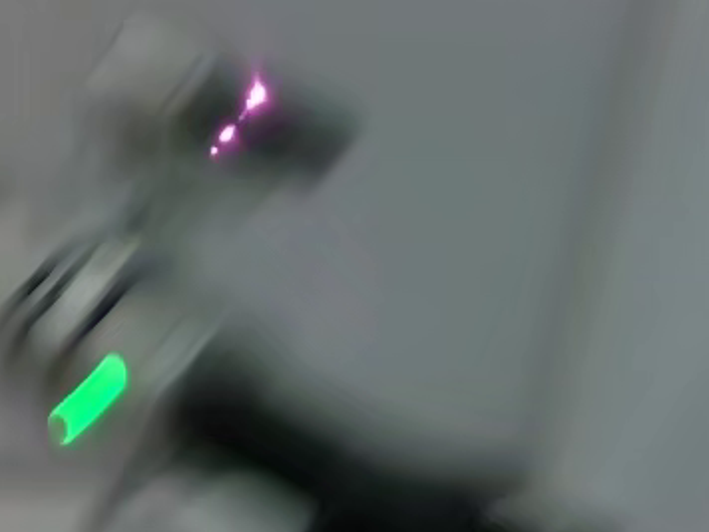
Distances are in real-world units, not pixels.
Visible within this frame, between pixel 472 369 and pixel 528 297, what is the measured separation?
0.064 meters

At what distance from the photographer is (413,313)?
815 mm

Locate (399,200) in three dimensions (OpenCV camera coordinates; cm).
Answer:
(2.9, -4.3, 78.9)

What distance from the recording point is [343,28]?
2.441ft

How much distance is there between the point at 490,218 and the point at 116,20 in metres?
0.274

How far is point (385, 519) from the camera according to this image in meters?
0.334

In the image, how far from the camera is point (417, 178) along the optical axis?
0.789 m

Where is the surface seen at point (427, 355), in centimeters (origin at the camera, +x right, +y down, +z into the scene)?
(5.0, 6.2, 82.7)

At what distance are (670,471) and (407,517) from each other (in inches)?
16.58

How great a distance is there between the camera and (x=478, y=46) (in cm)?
77.6

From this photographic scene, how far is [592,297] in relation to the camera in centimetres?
81.6

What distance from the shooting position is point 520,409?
0.863 m

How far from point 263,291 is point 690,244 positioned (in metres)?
0.267

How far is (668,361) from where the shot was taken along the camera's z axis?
28.57 inches

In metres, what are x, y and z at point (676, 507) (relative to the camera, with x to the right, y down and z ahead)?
(0.190, 0.142, 0.702)

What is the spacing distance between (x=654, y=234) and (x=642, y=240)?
1.5 centimetres

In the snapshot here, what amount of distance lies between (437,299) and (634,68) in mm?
199

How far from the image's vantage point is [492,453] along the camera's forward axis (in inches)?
34.09
